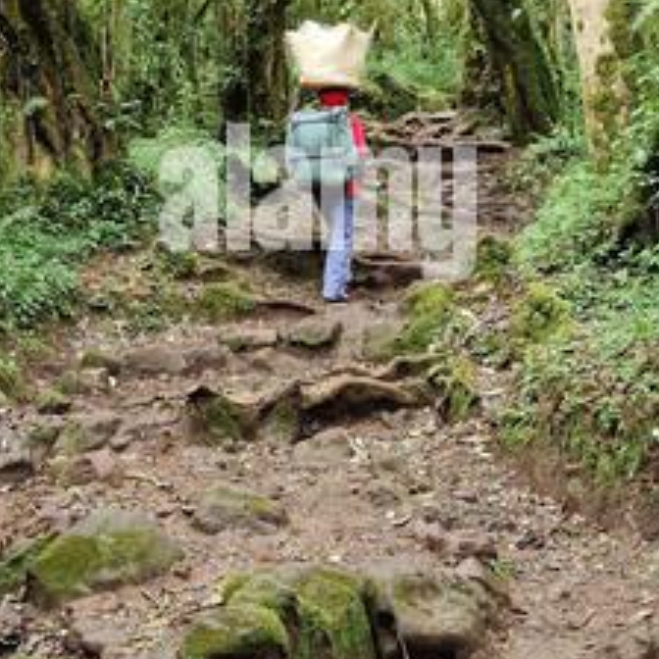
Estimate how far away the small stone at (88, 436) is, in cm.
841.4
